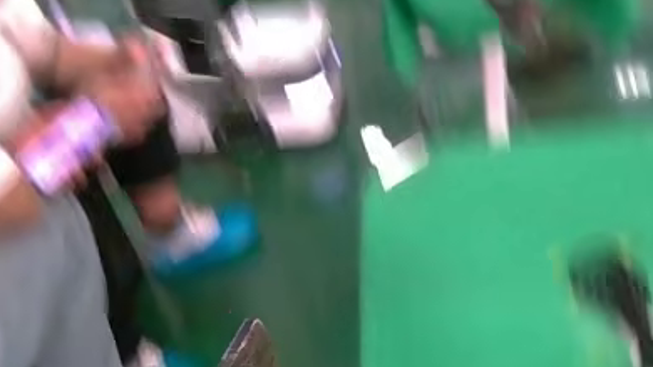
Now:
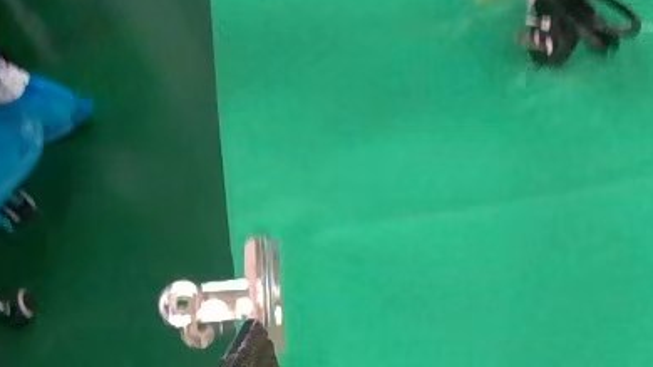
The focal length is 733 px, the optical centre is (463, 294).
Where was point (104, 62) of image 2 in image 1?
hidden
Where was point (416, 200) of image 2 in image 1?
out of view
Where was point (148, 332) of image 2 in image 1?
out of view
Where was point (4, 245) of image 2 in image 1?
out of view
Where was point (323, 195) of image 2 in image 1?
out of view
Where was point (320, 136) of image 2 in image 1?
out of view
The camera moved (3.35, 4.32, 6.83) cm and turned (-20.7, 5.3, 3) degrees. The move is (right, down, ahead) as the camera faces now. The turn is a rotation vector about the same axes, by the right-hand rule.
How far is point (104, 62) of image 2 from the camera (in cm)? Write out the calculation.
Same point in image 1: hidden, so can't triangulate
Estimated depth ≈ 132.1 cm
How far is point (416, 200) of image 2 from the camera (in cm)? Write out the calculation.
Same point in image 1: out of view, so can't triangulate
Estimated depth ≈ 43.7 cm
